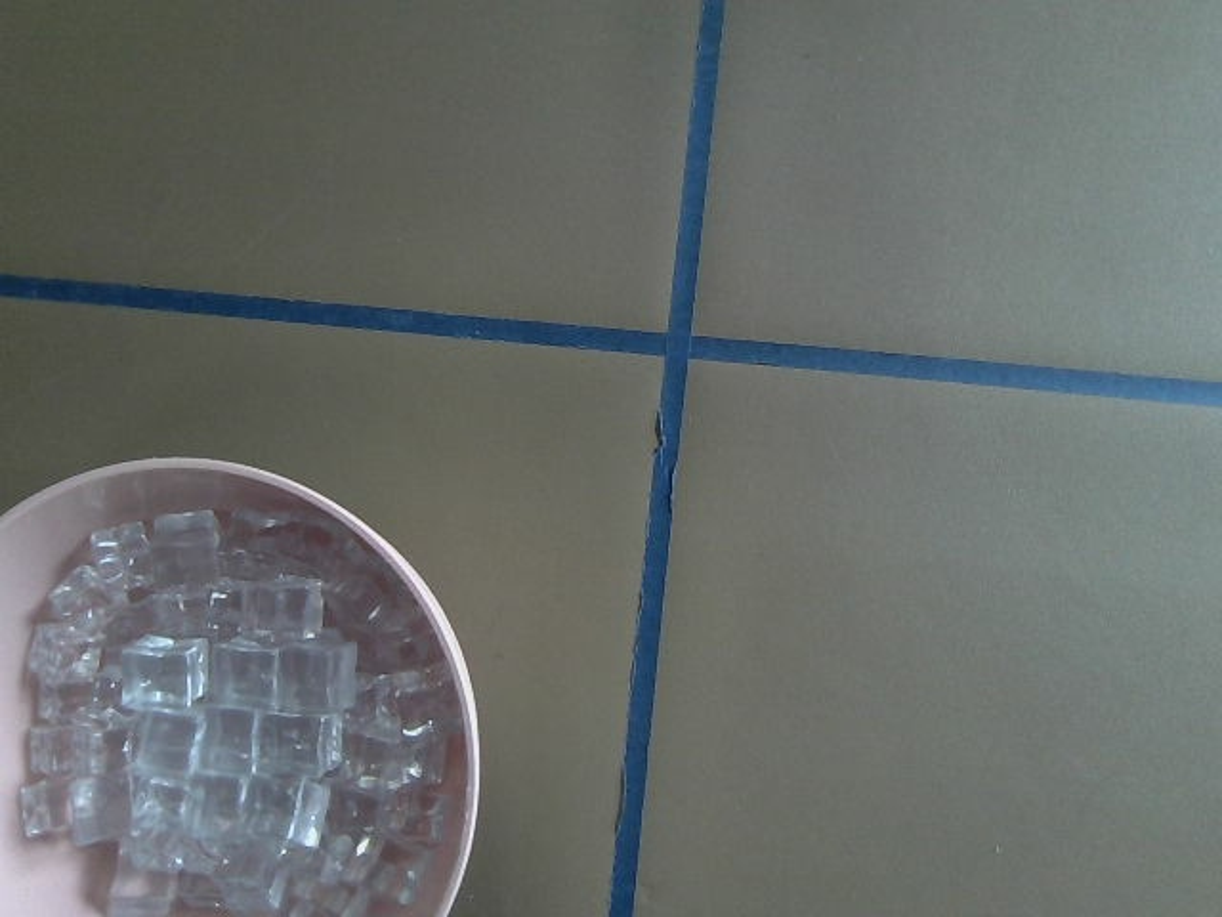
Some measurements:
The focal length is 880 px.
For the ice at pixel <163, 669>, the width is thirty millimetres.
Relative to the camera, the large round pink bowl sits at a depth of three hundred thirty-one millimetres.
